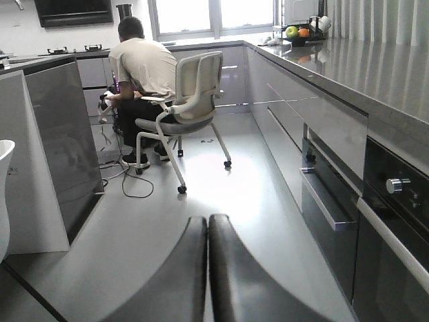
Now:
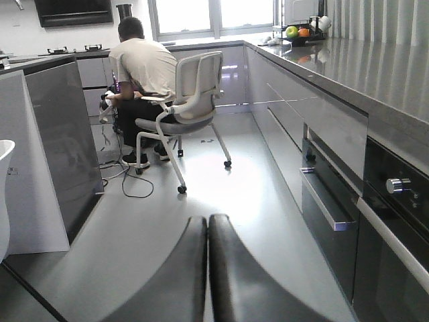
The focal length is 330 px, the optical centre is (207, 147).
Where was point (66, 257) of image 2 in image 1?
[65, 257]
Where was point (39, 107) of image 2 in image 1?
[39, 107]
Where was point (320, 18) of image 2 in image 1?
[320, 18]
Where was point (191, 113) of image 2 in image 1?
[191, 113]
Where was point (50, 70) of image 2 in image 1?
[50, 70]
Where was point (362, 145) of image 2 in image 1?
[362, 145]
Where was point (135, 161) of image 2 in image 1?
[134, 161]
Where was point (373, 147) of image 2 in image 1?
[373, 147]
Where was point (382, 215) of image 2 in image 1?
[382, 215]
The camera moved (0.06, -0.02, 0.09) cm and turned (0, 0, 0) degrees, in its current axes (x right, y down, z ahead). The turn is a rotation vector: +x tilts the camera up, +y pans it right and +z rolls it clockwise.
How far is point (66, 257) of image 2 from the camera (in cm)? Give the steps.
In image 1: (65, 257)
Lens distortion: small
Corrected for the turn = (65, 257) rotated by (0, 0, 0) degrees = (65, 257)
Parallax in x = 65 - 66 = -1 px, too small to triangulate
Depth by eye ≈ 164.3 cm
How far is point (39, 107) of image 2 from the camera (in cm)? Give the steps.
In image 1: (39, 107)
Lens distortion: small
Corrected for the turn = (39, 107) rotated by (0, 0, 0) degrees = (39, 107)
Parallax in x = 39 - 39 = 0 px, too small to triangulate
Depth by eye ≈ 150.7 cm
